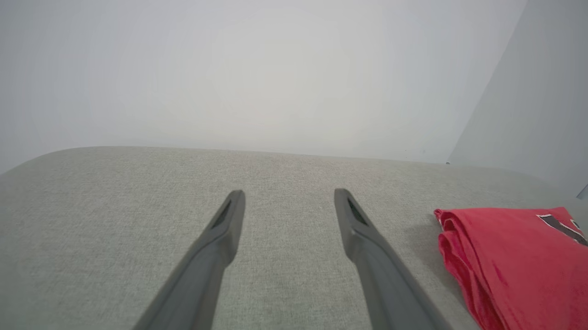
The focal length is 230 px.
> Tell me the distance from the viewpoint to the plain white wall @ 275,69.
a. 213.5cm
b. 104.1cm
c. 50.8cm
c
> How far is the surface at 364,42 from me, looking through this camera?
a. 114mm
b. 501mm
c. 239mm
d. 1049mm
b
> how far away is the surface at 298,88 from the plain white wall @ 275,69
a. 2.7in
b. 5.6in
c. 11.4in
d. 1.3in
a
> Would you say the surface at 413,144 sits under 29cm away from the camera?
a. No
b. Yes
a
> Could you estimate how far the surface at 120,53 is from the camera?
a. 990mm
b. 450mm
b
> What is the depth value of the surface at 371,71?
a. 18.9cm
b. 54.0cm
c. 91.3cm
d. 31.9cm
b
